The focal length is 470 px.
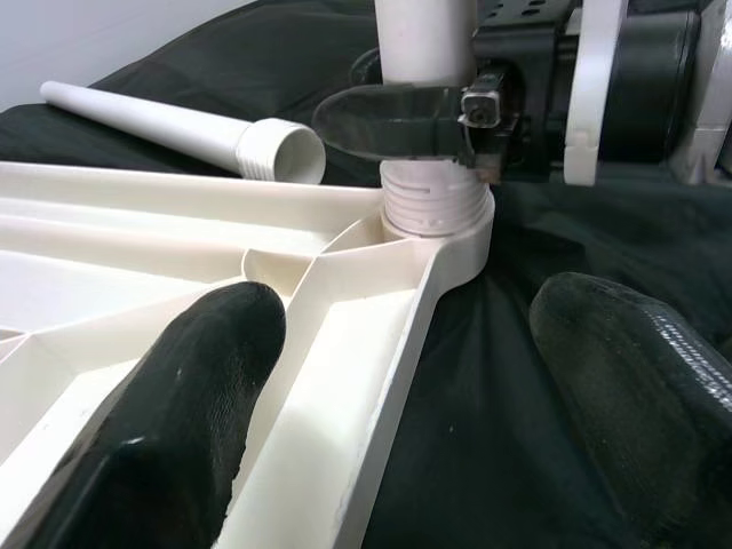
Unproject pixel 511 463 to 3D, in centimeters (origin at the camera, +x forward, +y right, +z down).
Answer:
(17.6, 5.3, 7.2)

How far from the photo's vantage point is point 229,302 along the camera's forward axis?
0.083 meters

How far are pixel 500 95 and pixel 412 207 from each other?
0.219 ft

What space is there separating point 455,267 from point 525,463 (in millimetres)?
87

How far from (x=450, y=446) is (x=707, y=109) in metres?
0.142

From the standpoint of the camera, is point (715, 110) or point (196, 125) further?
point (196, 125)

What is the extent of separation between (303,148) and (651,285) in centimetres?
19.6

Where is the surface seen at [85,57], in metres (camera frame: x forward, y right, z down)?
(0.511, -0.321, -0.242)

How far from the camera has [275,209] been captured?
24.2 cm

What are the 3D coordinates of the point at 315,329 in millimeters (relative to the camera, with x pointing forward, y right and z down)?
(199, -25, 24)

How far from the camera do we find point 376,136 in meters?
0.161

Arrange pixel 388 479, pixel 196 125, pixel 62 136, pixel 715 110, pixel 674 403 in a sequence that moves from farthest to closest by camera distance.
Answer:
pixel 62 136 > pixel 196 125 > pixel 388 479 > pixel 715 110 > pixel 674 403

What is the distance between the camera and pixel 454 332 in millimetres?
224

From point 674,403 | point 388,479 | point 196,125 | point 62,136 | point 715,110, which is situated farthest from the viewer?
point 62,136

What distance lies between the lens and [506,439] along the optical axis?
18.3 cm

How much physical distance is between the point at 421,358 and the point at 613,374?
0.147 meters

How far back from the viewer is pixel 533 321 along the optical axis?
0.338 feet

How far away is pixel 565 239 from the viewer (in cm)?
24.7

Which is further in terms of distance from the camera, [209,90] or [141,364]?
[209,90]

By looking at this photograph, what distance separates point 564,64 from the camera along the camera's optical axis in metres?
0.137

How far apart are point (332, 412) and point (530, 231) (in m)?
0.152

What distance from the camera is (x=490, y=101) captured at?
13.5cm

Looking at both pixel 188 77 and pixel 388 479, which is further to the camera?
pixel 188 77
